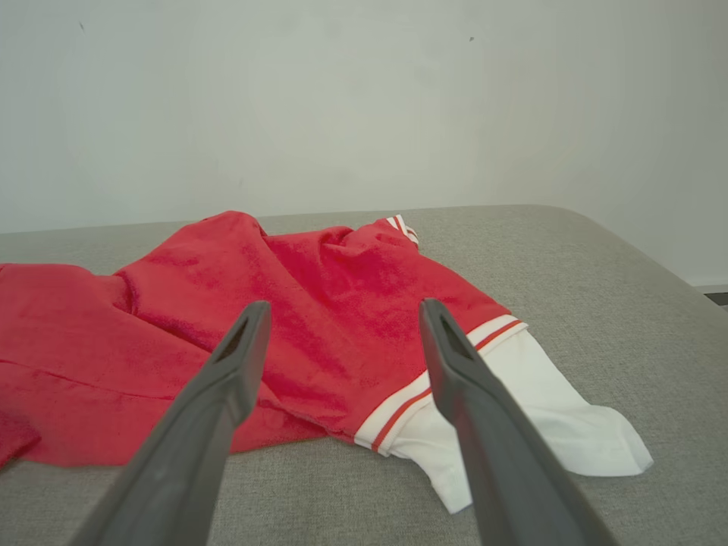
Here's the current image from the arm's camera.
Which is nearest the camera out of the garment at (189, 341) and the surface at (715, 171)?
A: the surface at (715, 171)
B: the garment at (189, 341)
Answer: B
Determine the additional camera distance of the surface at (459, 171) over the surface at (344, 405).
A: 46.1 cm
B: 101.2 cm
C: 9.6 cm
D: 21.0 cm
Answer: A
Check if the surface at (610, 454) is closer to camera than the surface at (148, 94).
A: Yes
B: No
Answer: A
I'm trying to tell which is farther from the camera, the surface at (631, 214) or the surface at (49, 64).
A: the surface at (49, 64)
B: the surface at (631, 214)
Answer: B
